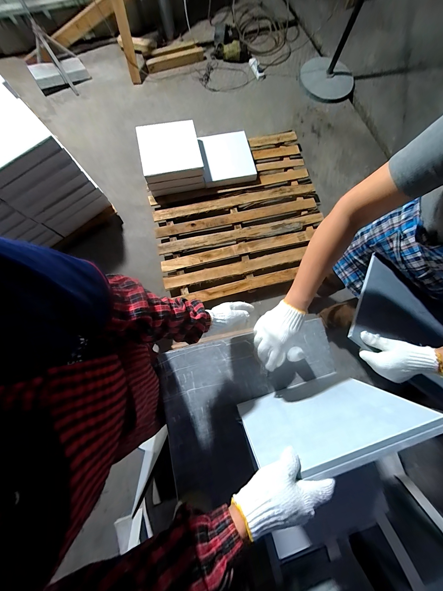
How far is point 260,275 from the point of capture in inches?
48.34

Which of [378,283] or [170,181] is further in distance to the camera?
[170,181]

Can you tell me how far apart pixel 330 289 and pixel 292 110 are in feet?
4.13

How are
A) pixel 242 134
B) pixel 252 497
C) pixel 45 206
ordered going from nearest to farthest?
pixel 252 497 → pixel 45 206 → pixel 242 134

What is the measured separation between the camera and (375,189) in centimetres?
36.1

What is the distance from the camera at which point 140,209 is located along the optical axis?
1.34 meters

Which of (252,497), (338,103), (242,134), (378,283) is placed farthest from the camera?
(338,103)

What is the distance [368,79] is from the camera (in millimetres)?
1489

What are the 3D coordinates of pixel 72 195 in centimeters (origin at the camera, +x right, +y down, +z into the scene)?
(-74.1, -49.9, 109.3)

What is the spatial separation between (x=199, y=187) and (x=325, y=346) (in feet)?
3.58

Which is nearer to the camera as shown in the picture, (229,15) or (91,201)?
(91,201)

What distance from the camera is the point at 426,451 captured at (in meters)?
1.21

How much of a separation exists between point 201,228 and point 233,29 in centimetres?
131.1

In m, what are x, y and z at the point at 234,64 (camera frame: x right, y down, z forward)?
(0.089, -1.532, 1.411)

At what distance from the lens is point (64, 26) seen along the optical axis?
1.48 m

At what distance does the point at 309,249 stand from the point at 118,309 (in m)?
0.38

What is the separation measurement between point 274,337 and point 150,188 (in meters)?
1.16

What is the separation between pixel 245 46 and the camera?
1.35 meters

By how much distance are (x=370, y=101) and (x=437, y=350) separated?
194.5cm

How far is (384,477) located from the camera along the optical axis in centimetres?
96.3

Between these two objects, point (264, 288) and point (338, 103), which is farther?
point (338, 103)

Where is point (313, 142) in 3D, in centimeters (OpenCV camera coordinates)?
(63.3, -104.5, 146.2)

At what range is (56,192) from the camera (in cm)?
105.2
